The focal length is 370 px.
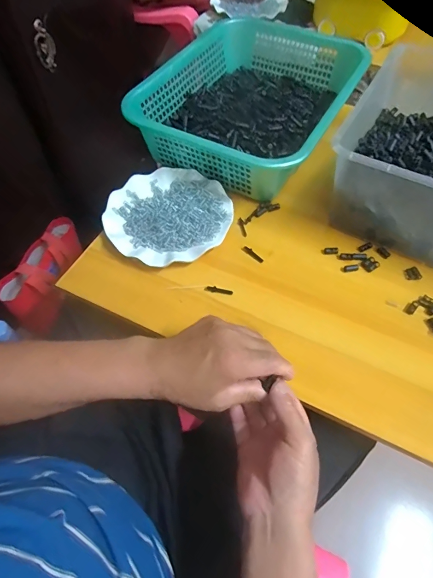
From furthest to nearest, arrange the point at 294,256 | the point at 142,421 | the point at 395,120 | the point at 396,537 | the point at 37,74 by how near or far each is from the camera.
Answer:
the point at 396,537, the point at 37,74, the point at 395,120, the point at 294,256, the point at 142,421

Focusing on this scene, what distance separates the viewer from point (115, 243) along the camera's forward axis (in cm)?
51.2

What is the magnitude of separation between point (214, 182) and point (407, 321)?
33.6cm

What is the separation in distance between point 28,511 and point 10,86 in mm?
712

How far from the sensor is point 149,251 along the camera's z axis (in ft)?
1.691

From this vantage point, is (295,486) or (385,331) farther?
(385,331)

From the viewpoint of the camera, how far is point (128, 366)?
344mm

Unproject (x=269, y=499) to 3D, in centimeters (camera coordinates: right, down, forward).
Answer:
(4.4, 17.5, 30.9)

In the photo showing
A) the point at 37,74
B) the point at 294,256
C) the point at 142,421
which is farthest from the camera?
the point at 37,74

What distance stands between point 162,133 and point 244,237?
20.4 centimetres

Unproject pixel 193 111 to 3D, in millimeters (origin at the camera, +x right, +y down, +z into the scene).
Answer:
(-39, -300, 628)

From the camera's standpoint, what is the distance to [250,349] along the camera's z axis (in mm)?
337

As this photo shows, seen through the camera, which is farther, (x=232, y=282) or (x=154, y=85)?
(x=154, y=85)

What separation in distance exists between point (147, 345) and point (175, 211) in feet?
0.819

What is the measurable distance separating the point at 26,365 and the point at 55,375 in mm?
28

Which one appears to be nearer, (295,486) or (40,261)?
(295,486)

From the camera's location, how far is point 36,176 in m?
0.884

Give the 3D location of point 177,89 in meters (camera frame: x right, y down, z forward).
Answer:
(-0.068, -0.350, 0.652)

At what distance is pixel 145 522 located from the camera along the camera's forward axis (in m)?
0.388

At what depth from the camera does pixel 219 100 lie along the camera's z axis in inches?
25.54

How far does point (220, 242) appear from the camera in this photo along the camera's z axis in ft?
1.718

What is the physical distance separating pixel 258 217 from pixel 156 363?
12.01 inches

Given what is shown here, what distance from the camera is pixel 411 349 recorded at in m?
0.449
